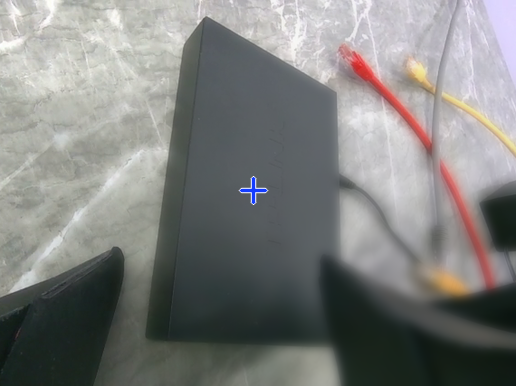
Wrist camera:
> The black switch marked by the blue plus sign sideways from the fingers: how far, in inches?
0.6 inches right
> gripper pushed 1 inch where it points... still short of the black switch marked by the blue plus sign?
yes
